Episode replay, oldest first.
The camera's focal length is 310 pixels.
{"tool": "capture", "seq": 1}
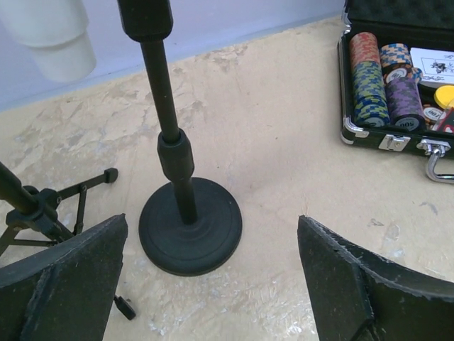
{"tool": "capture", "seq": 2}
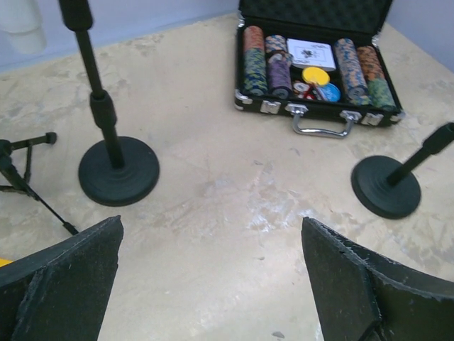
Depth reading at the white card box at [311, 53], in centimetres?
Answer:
59.9 cm
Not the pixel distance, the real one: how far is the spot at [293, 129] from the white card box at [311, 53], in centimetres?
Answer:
18.8 cm
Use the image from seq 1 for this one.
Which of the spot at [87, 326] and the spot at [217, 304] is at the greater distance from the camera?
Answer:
the spot at [217, 304]
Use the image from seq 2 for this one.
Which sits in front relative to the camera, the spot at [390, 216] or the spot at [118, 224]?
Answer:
the spot at [118, 224]
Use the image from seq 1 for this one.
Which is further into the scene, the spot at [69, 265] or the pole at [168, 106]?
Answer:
the pole at [168, 106]
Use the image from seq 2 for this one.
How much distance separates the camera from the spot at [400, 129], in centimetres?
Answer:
56.0 cm
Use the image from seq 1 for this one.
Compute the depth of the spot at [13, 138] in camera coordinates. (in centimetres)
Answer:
39.9 cm
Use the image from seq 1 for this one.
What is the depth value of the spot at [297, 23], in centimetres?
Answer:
55.0 cm
